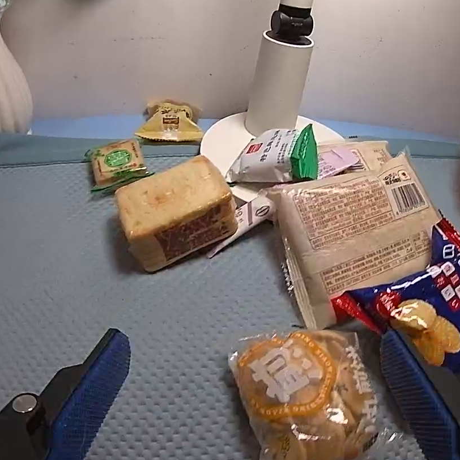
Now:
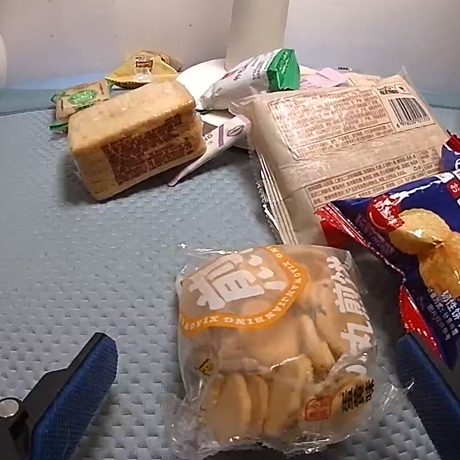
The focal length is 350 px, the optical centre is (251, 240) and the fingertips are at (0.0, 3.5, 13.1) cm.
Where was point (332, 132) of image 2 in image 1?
[344, 223]
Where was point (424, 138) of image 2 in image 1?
[417, 223]
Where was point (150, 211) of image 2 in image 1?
[195, 283]
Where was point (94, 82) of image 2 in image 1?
[126, 140]
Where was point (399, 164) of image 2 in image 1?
[395, 248]
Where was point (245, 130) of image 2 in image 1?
[270, 210]
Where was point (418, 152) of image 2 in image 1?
[412, 236]
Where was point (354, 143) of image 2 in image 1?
[361, 232]
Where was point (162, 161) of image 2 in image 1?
[203, 241]
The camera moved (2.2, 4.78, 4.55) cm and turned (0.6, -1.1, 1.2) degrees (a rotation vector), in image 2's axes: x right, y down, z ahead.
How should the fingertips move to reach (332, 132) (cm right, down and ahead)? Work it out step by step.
Same point in image 1: (344, 223)
Lens distortion: small
Without the rotation = (344, 223) rotated by (-0.6, 1.1, -1.2) degrees = (351, 225)
Parallax in y = 225 - 132 = 93 px
Pixels from centre = 225 - 240 = -15 px
Depth = (focal length * move down - pixels from centre * move ahead) / parallax = (350 * 4.78 - (-15) * 4.55) / 93 = (1673 - (-68.25)) / 93 = 1741.25 / 93 = 18.7 cm
Right of the camera ~ 4.6 cm
Down from the camera ~ -6.1 cm
From the fingertips = (right, down, depth) - fingertips = (4.6, -6.1, 18.7) - (0.0, 3.5, 13.1) = (4.6, -9.6, 5.6) cm
Between the fingers? no
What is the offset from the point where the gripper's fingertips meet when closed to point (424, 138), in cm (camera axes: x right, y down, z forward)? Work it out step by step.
Same point in image 1: (417, 223)
Lens distortion: too large to triangulate
Estimated depth ~ 18.4 cm
Right of the camera ~ 10.3 cm
Down from the camera ~ -6.1 cm
From the fingertips = (right, down, depth) - fingertips = (10.3, -6.1, 18.4) - (0.0, 3.5, 13.1) = (10.3, -9.6, 5.3) cm
Between the fingers? no
